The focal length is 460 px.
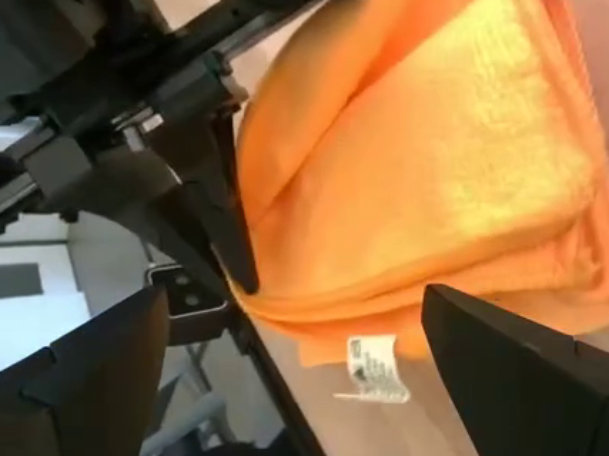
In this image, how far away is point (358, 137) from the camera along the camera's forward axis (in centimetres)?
16.0

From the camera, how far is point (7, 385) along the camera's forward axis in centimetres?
5.7

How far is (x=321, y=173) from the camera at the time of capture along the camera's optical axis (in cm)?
17.0

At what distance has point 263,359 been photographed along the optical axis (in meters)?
0.28

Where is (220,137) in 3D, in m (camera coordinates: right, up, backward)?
(-0.029, 0.031, -0.159)

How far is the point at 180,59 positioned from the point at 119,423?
11.2 centimetres

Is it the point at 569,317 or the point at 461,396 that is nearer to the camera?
the point at 461,396

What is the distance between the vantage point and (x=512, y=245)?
0.396 feet

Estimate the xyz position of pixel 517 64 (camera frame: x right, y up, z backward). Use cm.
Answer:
(5.4, 4.2, -12.3)

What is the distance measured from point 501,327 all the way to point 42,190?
141mm

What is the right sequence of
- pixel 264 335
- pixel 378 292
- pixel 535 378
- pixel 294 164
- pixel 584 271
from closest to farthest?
pixel 535 378 → pixel 584 271 → pixel 378 292 → pixel 294 164 → pixel 264 335

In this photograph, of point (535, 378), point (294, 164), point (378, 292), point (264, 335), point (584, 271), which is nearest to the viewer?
point (535, 378)

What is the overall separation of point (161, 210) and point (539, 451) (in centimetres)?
13.3

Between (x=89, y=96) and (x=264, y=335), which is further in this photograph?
(x=264, y=335)

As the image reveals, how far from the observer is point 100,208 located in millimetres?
157

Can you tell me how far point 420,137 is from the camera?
143 mm

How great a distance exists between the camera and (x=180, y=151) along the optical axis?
150 millimetres

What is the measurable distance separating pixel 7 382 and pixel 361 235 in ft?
0.37

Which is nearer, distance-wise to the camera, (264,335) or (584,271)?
(584,271)

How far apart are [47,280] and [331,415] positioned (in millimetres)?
4175

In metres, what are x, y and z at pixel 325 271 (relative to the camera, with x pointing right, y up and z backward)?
(0.007, -0.015, -0.161)

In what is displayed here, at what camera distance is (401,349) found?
0.471 feet

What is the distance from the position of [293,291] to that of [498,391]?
94 millimetres
